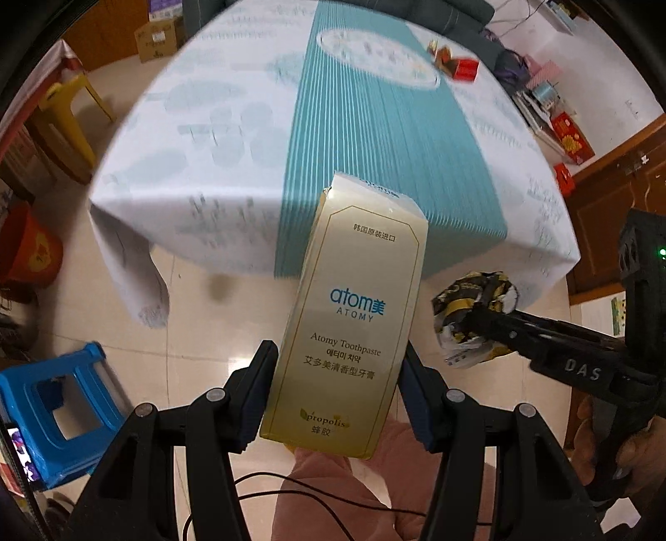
(1) Looking at this photo, what's the depth of the spot at pixel <130, 381>?
Solution: 62.6 centimeters
(2) From the camera, how far is the spot at pixel <213, 177>?
Solution: 17.2 centimeters
(3) Locate the gold Atomy toothpaste box and estimate the distance from the camera (cm).
Solution: <354, 316>, 10.1 centimeters
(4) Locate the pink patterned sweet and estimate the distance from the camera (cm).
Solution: not found
